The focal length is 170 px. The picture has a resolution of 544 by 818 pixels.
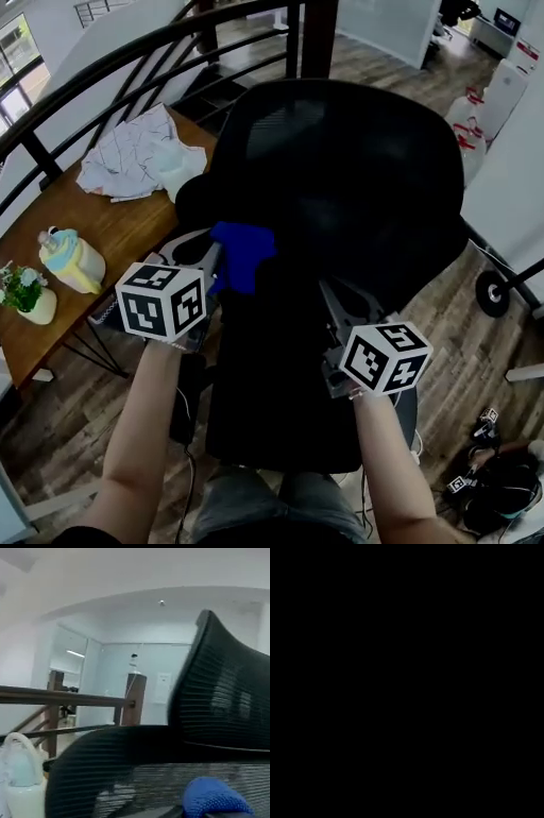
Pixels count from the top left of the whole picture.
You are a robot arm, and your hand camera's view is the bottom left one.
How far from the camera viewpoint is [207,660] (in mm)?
136

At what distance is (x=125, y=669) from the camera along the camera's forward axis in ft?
13.975

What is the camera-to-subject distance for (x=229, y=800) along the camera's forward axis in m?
0.073

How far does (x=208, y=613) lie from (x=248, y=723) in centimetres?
12.8

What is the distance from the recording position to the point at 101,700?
4.447ft

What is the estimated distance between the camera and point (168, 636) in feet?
12.441

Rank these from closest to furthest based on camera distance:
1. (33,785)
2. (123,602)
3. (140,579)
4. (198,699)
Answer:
1. (198,699)
2. (33,785)
3. (140,579)
4. (123,602)

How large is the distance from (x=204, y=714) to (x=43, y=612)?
10.995ft

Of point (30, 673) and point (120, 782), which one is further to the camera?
point (30, 673)

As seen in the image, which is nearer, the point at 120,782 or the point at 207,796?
the point at 207,796

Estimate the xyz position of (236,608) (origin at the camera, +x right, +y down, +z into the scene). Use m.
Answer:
(1.929, -1.639, 3.110)

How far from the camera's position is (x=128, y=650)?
169.74 inches

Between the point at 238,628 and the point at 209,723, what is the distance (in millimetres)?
3669

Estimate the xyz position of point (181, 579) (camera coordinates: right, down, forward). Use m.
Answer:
(0.395, -1.044, 1.626)

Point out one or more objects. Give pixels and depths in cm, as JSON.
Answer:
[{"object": "cloth", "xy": [208, 801], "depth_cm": 7.6}]

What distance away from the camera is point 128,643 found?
14.267ft

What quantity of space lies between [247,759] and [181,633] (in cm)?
376.5

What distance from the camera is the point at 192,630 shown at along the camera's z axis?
352.5 cm
